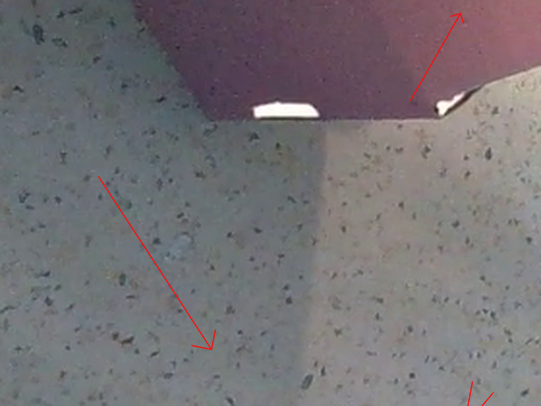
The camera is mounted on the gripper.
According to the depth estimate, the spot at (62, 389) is 23.0 cm from the camera.
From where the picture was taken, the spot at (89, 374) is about 23.2 cm away.
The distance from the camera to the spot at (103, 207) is 22.9 cm.
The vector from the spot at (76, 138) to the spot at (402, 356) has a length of 13.3 cm.
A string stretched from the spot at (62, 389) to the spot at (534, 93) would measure 19.2 cm.
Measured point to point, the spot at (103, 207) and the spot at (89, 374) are 5.0 cm apart.
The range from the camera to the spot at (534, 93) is 27.7 cm.
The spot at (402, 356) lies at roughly 26.8 cm from the camera.
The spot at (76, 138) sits 22.4 cm from the camera.
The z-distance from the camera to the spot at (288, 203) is 24.8 cm.
